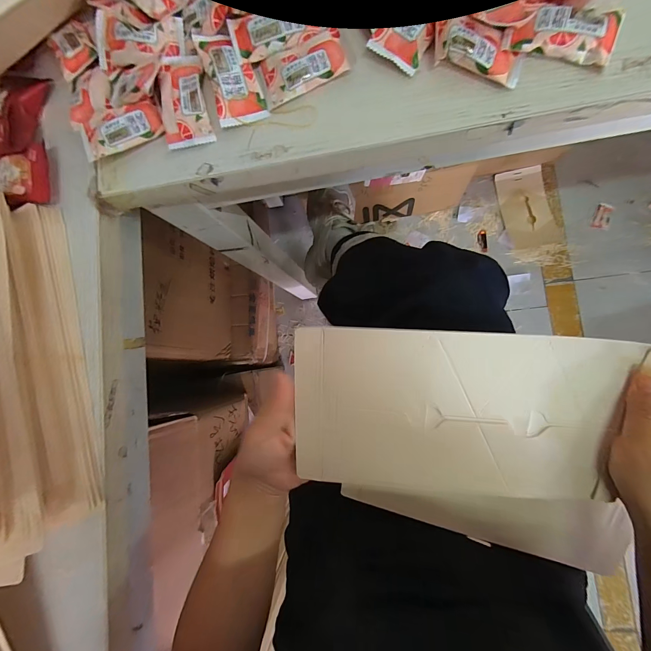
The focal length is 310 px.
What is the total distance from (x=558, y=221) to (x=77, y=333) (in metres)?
1.09

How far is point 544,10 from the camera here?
0.21 m

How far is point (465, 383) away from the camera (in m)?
0.21

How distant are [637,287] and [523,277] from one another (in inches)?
11.76

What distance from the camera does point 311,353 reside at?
220mm

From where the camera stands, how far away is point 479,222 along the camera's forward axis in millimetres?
913

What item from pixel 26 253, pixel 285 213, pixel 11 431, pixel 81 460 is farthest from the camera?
pixel 285 213

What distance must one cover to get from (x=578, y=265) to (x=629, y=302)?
0.555 ft

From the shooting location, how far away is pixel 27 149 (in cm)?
26.7

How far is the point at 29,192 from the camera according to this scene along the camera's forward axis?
264mm

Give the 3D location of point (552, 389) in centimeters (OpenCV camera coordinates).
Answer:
(15.3, 4.3, 21.1)

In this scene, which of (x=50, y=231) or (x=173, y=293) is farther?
(x=173, y=293)

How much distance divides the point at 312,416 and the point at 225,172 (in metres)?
0.21

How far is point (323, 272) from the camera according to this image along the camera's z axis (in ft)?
2.08

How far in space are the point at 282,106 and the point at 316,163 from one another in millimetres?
49

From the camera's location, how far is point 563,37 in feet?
0.68

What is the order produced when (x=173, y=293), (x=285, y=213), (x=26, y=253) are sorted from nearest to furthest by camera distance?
(x=26, y=253)
(x=173, y=293)
(x=285, y=213)

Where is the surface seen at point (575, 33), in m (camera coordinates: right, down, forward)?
(0.164, -0.191, 0.205)

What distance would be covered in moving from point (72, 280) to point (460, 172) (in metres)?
0.86

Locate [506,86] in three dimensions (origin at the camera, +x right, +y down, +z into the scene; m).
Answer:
(0.128, -0.169, 0.222)

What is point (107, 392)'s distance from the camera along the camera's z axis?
0.26 metres

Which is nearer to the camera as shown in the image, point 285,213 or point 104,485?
point 104,485
